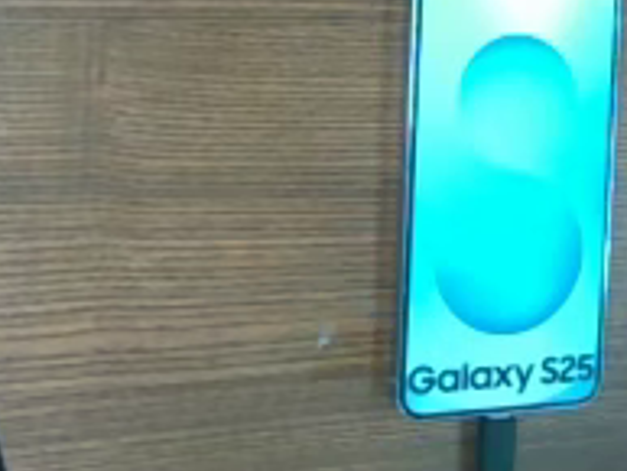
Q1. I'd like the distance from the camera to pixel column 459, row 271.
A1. 33.1 centimeters, roughly.

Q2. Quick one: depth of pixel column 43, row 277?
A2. Its depth is about 31.2 centimeters.

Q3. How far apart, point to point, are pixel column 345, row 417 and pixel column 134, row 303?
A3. Just about 7.3 centimeters.

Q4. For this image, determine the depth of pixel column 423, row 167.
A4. It's about 32.4 centimeters away.

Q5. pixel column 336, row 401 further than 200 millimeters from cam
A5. Yes

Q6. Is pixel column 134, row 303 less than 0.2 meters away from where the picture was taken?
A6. No

